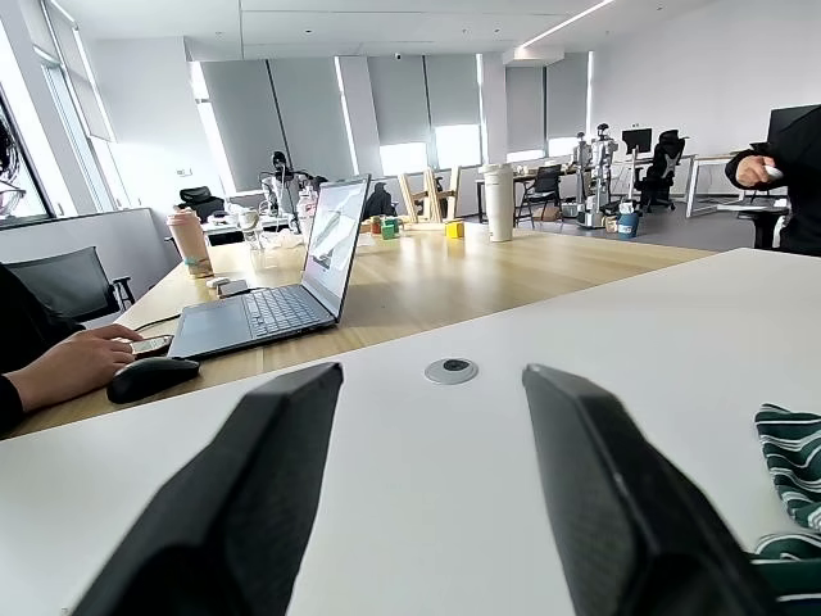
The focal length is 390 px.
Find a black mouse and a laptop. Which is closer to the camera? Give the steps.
Black mouse: at (149, 375), depth ≈ 44.6 cm
Laptop: at (258, 317), depth ≈ 61.5 cm
Depths: 44.6 < 61.5
Closer to the camera: black mouse
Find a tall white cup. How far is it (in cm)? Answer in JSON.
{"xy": [500, 198], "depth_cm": 107.1}
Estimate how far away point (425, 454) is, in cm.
29.1
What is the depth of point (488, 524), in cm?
23.1
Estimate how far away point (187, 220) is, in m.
1.118
